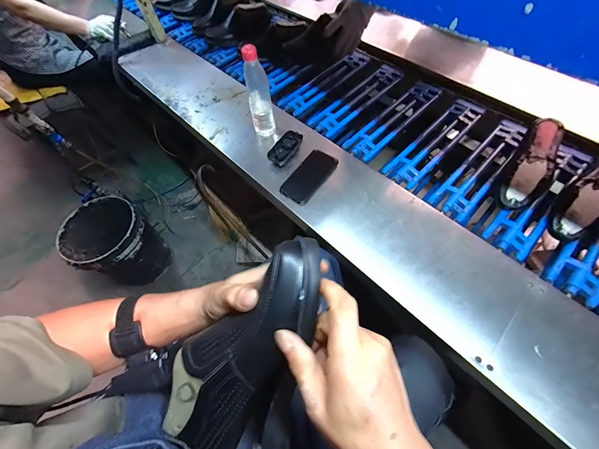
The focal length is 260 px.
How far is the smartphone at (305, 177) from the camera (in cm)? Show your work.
Opposite edges: (328, 154), (289, 198)
Real size across the view ~ 14.8 cm
Apparent size = sqrt((328 - 289)**2 + (198 - 154)**2) = 59 px
Depth = focal length * real size / apparent size = 260 * 14.8 / 59 = 65.2 cm
